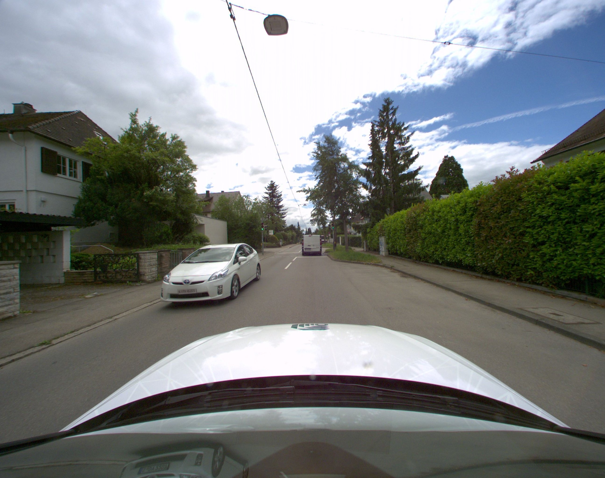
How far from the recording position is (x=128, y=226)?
15.3 metres

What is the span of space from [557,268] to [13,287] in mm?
11703

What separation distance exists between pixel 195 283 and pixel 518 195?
8.90 m

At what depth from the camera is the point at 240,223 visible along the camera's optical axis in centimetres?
2656

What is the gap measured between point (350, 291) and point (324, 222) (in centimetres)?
3528

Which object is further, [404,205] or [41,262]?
[404,205]

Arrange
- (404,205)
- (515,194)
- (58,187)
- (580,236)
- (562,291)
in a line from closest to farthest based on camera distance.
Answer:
1. (580,236)
2. (562,291)
3. (515,194)
4. (58,187)
5. (404,205)

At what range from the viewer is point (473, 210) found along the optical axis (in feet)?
25.0

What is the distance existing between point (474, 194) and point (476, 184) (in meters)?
0.34

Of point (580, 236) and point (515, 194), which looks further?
point (515, 194)

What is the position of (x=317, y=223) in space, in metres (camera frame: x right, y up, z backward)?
(1.98, 2.62, -43.70)

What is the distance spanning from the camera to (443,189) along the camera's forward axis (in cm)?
7092

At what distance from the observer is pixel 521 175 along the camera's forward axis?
6199 mm

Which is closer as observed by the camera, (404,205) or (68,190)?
(68,190)

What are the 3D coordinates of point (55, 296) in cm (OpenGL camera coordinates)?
(-710, -165, -640)

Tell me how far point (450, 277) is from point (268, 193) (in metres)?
67.1

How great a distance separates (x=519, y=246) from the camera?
238 inches

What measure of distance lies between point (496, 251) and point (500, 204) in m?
1.32

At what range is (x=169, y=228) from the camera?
44.3 ft

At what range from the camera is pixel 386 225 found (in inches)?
649

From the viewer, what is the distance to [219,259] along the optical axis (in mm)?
6898

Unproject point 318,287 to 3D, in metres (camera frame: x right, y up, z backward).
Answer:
(0.37, -1.55, -7.14)

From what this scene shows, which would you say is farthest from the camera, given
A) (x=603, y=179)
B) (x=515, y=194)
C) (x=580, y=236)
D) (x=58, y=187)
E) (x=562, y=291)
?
(x=58, y=187)
